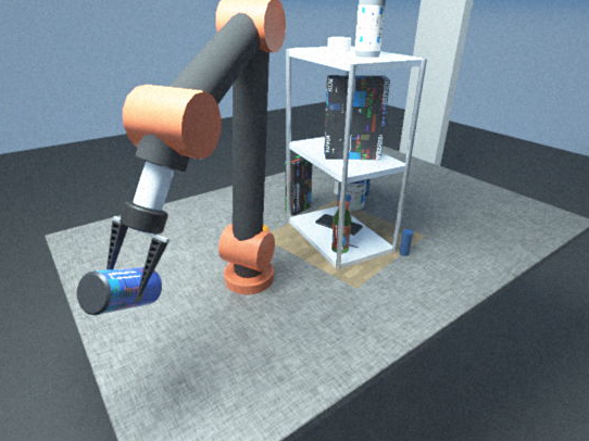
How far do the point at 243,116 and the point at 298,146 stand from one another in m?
0.349

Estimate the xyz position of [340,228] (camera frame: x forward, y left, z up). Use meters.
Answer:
(1.043, -0.123, -0.022)

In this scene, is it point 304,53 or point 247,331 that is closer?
point 247,331

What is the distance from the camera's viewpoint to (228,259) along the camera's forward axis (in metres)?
1.004

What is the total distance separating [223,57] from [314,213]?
0.761m

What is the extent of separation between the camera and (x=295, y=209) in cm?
138.8

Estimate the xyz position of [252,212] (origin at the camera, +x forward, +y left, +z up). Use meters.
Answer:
(0.950, 0.101, 0.019)

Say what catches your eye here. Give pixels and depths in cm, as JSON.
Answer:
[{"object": "bottle", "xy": [346, 229], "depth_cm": 112.1}, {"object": "box", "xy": [299, 185], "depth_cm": 136.0}]

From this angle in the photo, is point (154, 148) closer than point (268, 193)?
Yes

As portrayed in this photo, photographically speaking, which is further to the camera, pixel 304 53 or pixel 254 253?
pixel 304 53

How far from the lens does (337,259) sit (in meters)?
1.092

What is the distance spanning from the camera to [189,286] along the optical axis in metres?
1.051

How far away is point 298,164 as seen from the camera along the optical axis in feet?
4.327

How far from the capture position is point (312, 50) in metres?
1.065

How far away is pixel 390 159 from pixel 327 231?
31.4cm

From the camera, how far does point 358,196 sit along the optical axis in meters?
1.404

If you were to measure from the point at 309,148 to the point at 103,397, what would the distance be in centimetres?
80.8

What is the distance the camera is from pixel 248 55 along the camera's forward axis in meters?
0.756
